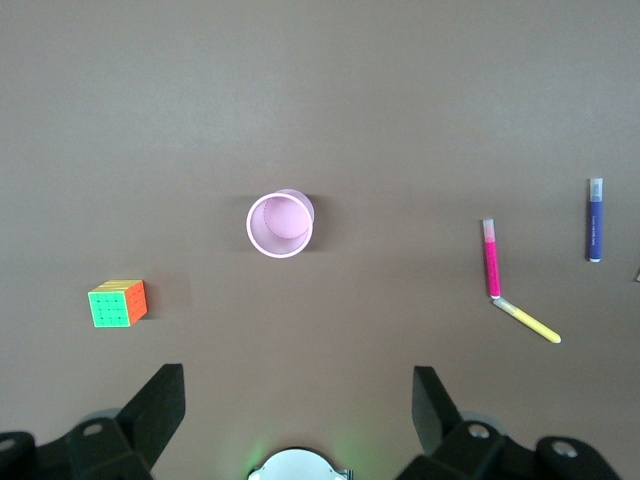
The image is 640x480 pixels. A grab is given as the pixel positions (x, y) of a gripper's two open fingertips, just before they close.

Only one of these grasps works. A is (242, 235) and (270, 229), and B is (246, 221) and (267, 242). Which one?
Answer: A

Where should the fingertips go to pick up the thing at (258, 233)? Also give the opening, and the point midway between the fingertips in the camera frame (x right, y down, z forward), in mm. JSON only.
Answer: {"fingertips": [[278, 232], [279, 265]], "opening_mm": 49, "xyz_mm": [-63, 7, 564]}

